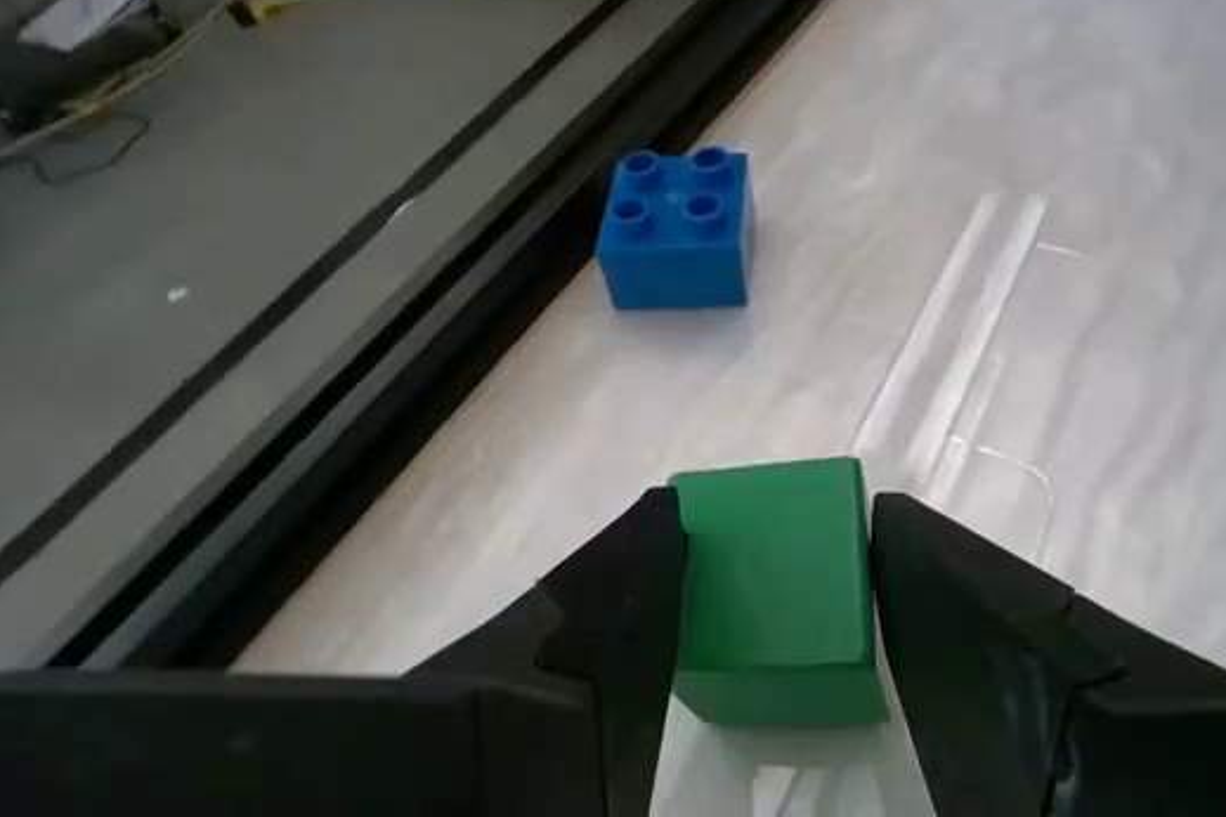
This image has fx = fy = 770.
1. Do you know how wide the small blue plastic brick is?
approximately 33mm
